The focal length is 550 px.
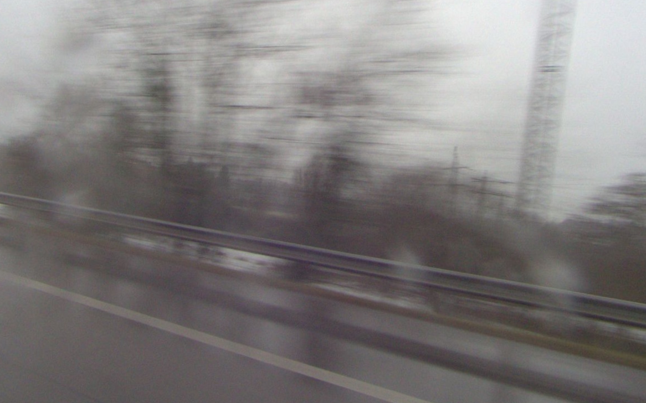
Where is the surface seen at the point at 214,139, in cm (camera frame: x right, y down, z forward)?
(-327, -178, 1613)

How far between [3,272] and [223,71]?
505 inches

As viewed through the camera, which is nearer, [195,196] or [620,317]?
[620,317]

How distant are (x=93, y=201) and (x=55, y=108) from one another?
402 centimetres

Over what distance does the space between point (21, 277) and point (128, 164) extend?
38.4 feet

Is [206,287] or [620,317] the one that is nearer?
[620,317]

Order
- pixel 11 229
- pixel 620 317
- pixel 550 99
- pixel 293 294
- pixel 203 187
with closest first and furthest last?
pixel 620 317
pixel 293 294
pixel 550 99
pixel 11 229
pixel 203 187

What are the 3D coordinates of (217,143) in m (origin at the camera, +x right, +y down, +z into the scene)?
(-3.16, -1.66, 16.08)

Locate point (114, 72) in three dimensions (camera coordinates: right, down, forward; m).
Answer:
(-6.56, -3.90, 16.75)

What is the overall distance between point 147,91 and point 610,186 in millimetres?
40349

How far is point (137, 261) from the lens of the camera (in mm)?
11009

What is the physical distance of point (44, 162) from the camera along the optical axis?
1935cm

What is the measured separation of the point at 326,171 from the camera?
554 inches

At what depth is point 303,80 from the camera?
16748 millimetres

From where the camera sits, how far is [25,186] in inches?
755

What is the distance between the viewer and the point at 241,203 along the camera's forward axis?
641 inches

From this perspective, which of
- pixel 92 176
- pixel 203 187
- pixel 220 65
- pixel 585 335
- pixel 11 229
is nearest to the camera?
pixel 585 335

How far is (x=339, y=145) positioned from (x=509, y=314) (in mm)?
6086

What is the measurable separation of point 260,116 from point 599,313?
1221cm

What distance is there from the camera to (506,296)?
27.5 ft

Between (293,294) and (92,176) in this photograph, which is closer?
(293,294)

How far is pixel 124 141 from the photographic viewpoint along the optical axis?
701 inches

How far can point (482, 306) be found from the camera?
38.6 feet
